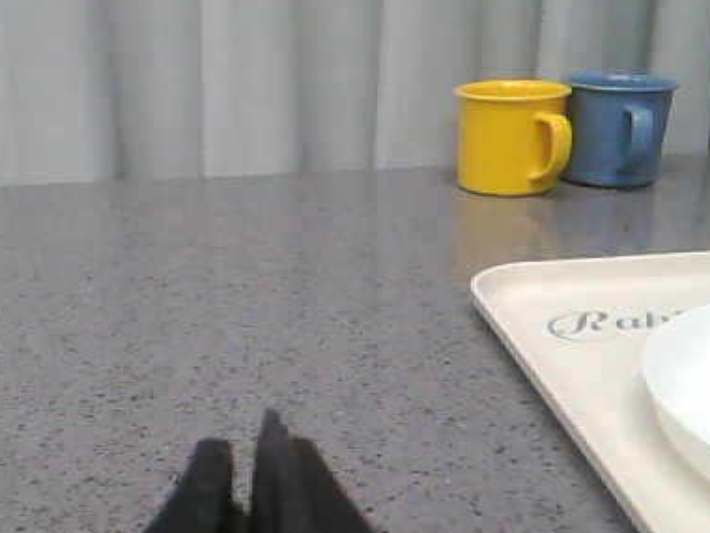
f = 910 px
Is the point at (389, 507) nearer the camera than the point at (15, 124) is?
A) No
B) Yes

B

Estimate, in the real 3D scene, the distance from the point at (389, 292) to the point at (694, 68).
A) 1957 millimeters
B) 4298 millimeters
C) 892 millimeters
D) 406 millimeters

D

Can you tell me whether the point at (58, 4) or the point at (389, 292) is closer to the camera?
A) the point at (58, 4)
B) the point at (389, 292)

B

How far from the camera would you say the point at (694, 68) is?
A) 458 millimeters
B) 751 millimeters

B

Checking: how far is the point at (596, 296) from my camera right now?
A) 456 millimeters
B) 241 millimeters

A

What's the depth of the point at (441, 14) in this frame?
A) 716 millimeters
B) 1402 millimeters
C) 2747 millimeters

A

